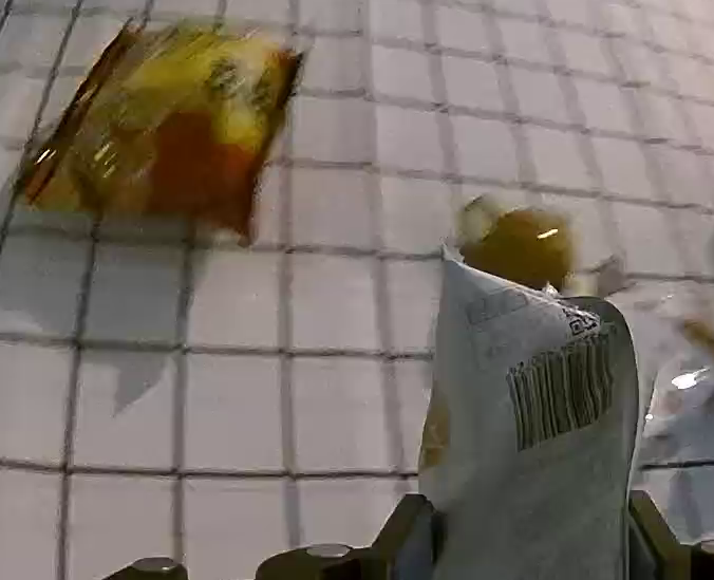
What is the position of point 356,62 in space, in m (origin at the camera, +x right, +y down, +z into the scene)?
(-0.003, -0.114, 0.388)

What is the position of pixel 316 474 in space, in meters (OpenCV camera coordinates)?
(-0.015, 0.062, 0.263)

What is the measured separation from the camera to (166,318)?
0.938ft

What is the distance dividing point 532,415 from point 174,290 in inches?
7.46

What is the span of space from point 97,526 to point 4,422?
49mm

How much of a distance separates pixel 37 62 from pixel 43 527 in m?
0.22

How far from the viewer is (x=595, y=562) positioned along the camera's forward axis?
0.12 metres

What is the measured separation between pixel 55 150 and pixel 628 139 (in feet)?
0.94

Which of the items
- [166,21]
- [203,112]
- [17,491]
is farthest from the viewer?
[166,21]

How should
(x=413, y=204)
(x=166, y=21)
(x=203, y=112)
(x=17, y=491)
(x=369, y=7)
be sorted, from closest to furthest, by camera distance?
(x=17, y=491) < (x=203, y=112) < (x=413, y=204) < (x=166, y=21) < (x=369, y=7)

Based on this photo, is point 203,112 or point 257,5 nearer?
point 203,112

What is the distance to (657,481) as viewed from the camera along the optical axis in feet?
0.94

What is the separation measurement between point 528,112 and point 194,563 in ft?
0.90

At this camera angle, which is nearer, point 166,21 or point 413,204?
point 413,204

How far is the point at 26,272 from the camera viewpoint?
28.4cm

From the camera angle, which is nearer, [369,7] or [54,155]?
[54,155]

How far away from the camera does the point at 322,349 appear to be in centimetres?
29.2

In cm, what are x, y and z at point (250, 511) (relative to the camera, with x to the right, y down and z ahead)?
(-3.6, 7.1, 25.1)

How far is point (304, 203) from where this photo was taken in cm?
32.9

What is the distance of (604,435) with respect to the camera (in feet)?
0.40

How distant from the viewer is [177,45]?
0.28 metres

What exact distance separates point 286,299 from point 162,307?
4.8 cm

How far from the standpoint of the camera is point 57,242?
0.965ft
